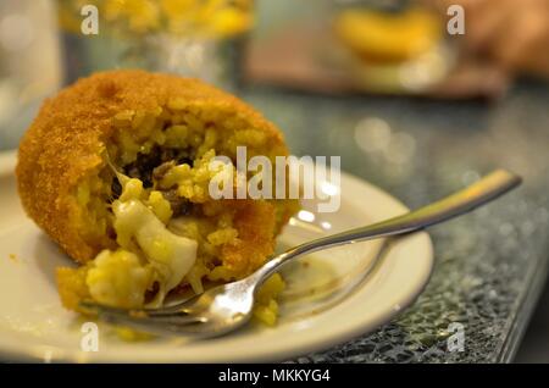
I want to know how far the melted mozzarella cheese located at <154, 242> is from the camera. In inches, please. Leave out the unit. 14.3
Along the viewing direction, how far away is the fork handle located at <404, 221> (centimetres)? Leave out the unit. 39.9
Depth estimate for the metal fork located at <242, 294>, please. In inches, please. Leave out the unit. 14.1
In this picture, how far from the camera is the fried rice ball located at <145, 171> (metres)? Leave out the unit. 0.391
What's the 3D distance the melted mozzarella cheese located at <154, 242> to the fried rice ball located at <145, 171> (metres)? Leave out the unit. 0.036
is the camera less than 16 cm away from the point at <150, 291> No
